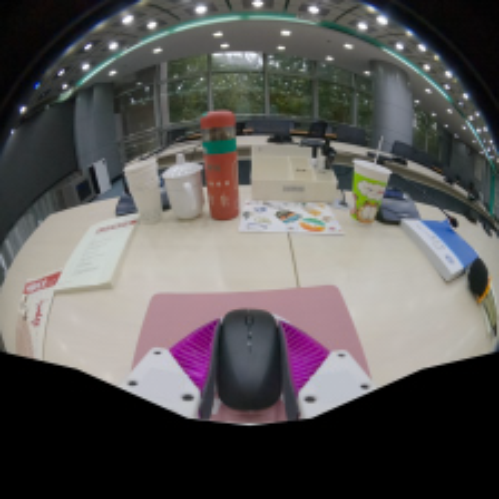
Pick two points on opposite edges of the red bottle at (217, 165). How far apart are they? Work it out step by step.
Real size: about 5.9 cm
Opposite edges: (205, 166), (237, 164)
Apparent size = sqrt((237 - 205)^2 + (166 - 164)^2) = 32 px
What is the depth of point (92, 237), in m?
0.363
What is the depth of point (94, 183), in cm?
291.7
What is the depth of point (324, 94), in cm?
355.3
